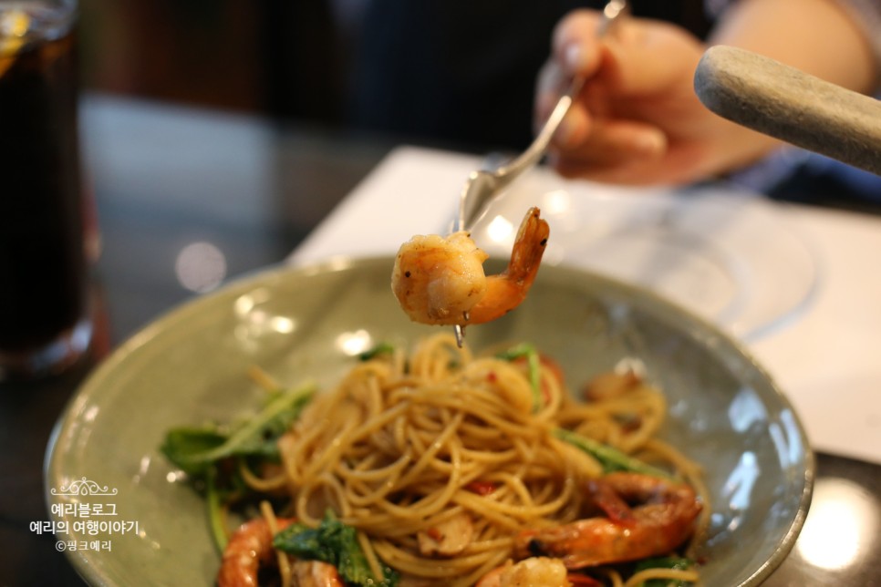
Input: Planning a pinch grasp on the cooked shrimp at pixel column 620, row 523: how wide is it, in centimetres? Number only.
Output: 2.9
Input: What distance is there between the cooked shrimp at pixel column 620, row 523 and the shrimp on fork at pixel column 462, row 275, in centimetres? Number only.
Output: 10.6
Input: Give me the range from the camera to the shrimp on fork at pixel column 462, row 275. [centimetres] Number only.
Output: 37.2
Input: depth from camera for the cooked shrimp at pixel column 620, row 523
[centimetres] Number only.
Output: 41.7
